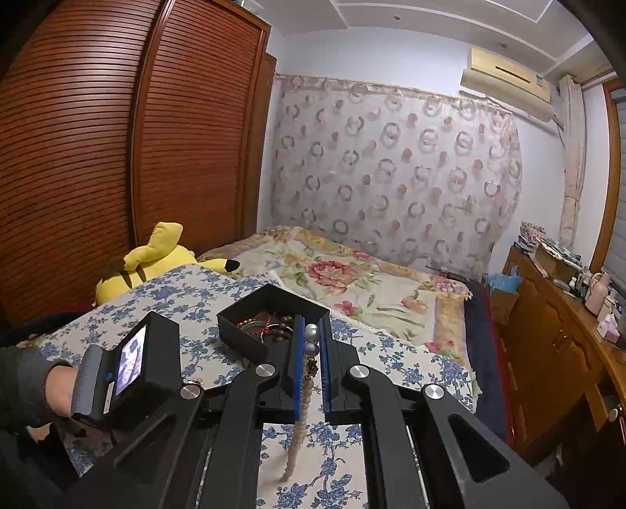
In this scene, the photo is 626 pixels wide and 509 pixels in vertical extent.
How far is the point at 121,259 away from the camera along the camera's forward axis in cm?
56.0

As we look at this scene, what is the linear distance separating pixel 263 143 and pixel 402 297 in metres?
1.950

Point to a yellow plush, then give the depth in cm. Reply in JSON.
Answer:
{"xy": [149, 262], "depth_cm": 66.6}

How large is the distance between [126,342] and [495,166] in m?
2.284

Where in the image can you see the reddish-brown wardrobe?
(117, 137)

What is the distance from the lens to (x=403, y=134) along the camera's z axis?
5.612 feet

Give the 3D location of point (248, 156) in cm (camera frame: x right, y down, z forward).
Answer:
(-38.3, -64.7, 131.5)

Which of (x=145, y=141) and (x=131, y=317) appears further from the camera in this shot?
(x=145, y=141)

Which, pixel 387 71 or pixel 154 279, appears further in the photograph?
pixel 387 71

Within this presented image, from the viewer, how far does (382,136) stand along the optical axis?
1785 mm

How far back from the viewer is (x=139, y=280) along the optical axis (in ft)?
2.021

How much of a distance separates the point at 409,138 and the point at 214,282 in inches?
75.51

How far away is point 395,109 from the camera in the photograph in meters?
1.648

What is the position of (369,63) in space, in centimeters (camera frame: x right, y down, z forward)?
(52.3, -181.2, 156.2)

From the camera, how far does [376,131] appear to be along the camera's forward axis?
70.46 inches

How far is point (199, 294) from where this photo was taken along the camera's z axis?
1.529 feet

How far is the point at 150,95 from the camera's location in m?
0.606

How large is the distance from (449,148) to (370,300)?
4.967ft

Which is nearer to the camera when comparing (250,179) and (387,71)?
(250,179)
